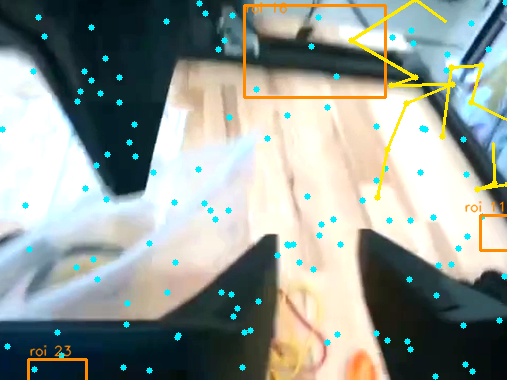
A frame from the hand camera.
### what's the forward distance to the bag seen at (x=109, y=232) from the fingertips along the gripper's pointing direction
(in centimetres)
16.6

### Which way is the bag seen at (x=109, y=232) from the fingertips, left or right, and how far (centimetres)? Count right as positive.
-16.3

